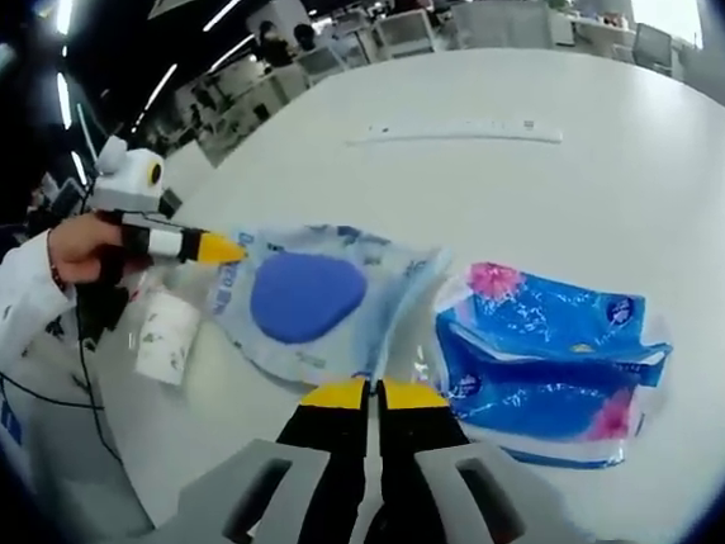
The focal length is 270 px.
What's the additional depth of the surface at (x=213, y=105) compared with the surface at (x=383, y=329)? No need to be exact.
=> about 3552 mm
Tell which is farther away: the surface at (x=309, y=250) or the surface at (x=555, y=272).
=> the surface at (x=309, y=250)
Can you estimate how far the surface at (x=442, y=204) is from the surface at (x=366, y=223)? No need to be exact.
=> about 71 mm
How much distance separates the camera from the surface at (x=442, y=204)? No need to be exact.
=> about 220 mm
